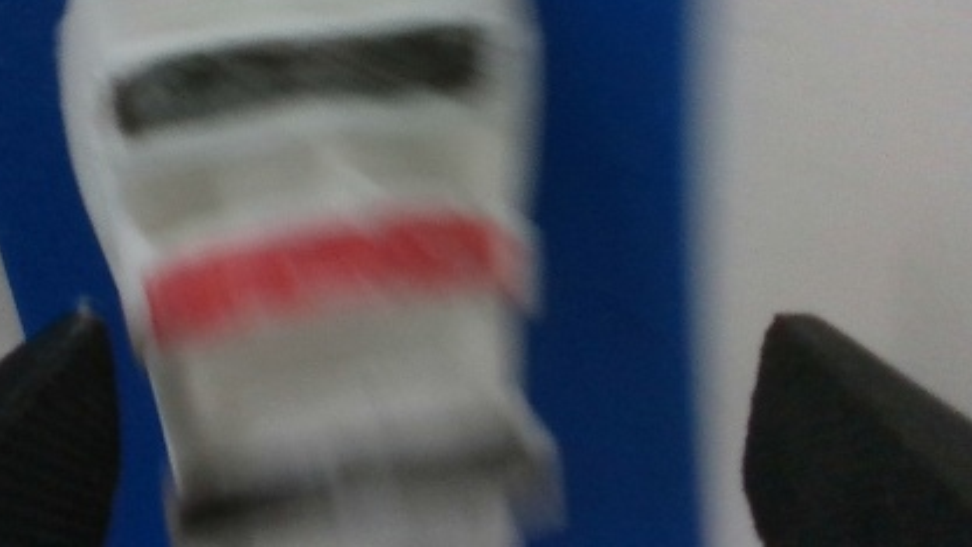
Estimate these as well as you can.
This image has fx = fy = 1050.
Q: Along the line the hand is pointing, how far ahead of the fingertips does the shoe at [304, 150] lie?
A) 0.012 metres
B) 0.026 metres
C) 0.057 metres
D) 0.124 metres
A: B)
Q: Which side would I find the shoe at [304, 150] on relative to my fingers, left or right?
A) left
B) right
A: A)
